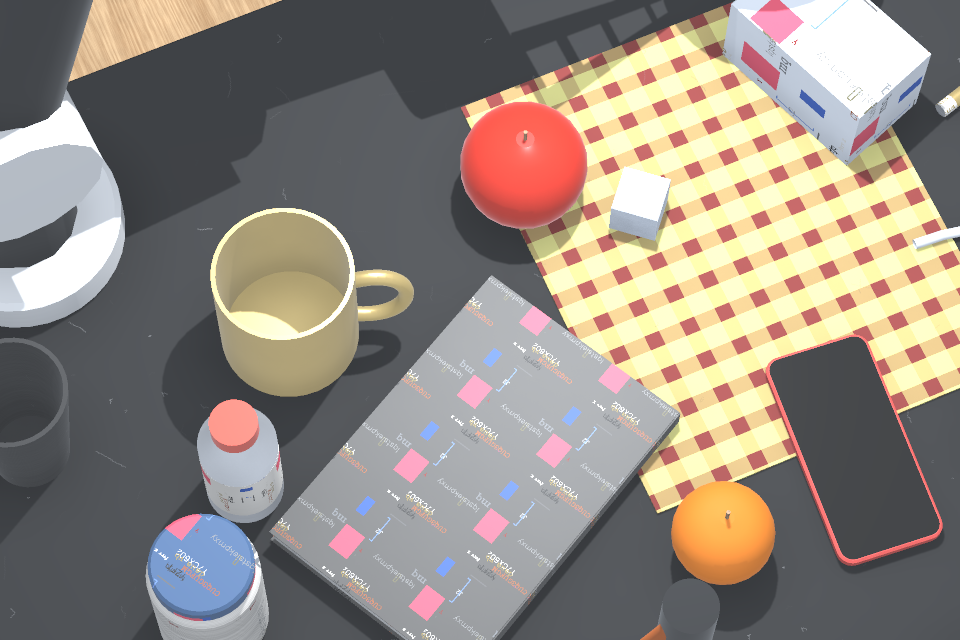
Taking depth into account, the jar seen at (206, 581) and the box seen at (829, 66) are 54 cm apart.
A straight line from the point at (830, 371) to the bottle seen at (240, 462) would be 39 cm long.
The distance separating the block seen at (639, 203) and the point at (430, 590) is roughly 29 cm.
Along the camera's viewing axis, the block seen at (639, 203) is 198 cm out.
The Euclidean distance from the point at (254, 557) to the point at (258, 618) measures 5 cm.
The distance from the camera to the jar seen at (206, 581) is 180 cm.
